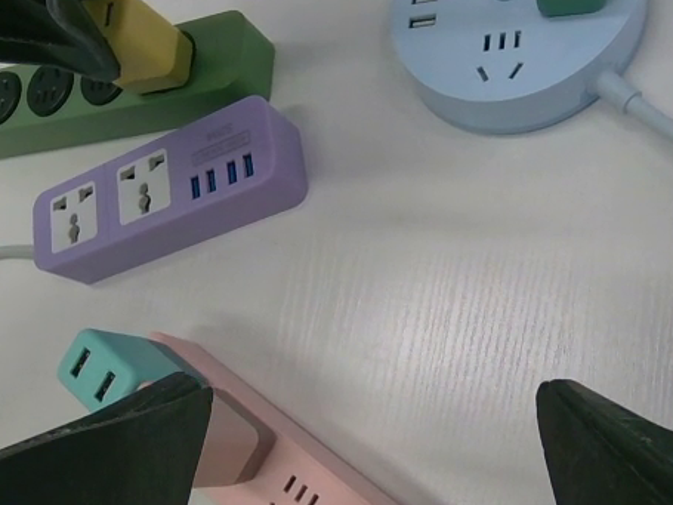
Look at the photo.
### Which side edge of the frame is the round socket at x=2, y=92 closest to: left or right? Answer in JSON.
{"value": "left"}

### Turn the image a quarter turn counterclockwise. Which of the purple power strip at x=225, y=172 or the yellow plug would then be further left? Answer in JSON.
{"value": "the yellow plug"}

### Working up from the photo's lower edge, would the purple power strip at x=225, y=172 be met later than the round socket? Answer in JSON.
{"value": "no"}

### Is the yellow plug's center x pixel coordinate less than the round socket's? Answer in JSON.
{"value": "no"}

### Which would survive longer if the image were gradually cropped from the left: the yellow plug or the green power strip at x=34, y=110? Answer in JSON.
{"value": "the yellow plug"}

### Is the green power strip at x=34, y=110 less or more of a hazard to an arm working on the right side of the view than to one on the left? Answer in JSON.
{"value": "less"}

